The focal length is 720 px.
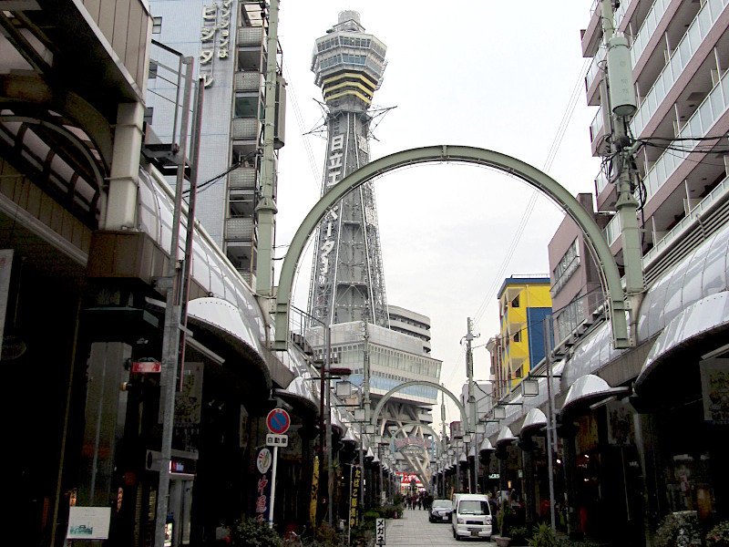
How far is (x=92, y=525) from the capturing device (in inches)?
396

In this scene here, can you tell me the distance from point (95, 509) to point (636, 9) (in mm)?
36833

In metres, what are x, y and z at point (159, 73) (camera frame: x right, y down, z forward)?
(-14.27, -13.95, 50.53)

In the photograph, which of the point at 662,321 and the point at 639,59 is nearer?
the point at 662,321

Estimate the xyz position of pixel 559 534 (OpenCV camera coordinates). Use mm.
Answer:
(5803, 7787, 21609)

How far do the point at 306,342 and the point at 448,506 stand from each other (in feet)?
87.9

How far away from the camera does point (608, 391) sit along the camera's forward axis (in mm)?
18906

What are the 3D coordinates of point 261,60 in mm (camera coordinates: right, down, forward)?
(-7186, -14914, 50781)

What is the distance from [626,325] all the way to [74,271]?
13806 millimetres

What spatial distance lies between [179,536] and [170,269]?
8800 mm

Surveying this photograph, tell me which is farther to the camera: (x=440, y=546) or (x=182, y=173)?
(x=440, y=546)

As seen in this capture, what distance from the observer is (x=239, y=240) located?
151ft

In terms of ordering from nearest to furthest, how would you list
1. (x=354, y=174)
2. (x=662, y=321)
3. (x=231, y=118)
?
(x=662, y=321), (x=354, y=174), (x=231, y=118)

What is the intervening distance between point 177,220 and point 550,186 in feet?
47.4

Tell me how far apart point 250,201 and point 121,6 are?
36794mm

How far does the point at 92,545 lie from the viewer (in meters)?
10.6

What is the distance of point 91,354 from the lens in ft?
37.5

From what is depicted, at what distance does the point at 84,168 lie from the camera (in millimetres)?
12227

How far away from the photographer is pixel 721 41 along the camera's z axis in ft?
86.8

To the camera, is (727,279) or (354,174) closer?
(727,279)

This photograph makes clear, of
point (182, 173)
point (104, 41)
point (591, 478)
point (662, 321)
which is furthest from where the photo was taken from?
point (591, 478)

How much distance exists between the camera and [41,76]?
1037 centimetres

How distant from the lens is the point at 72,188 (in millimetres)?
11812
